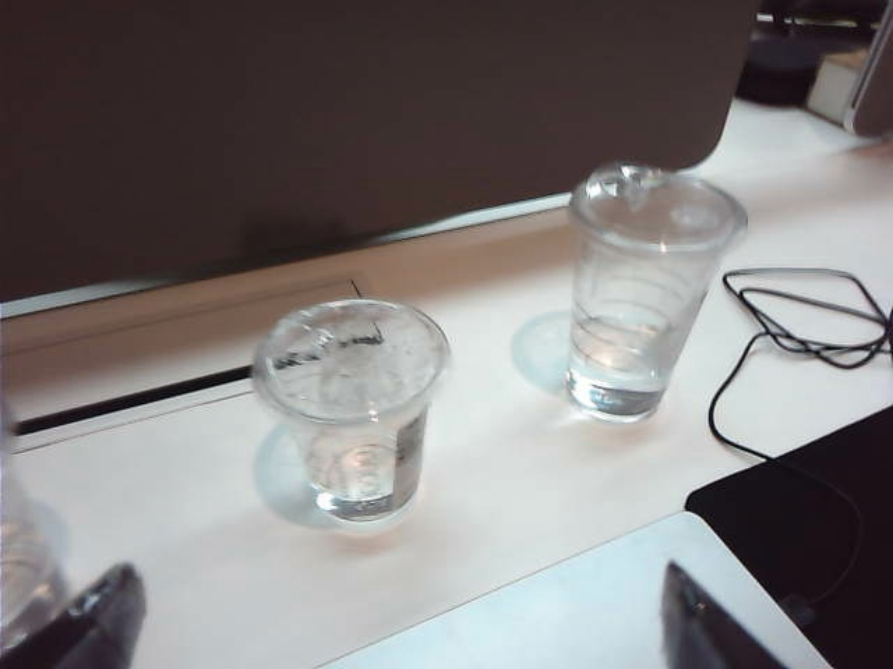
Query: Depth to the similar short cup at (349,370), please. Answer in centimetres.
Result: 30.0
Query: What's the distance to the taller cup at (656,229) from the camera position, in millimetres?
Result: 335
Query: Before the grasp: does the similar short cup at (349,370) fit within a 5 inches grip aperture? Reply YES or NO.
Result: YES
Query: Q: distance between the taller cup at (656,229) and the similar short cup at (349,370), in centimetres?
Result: 17.6
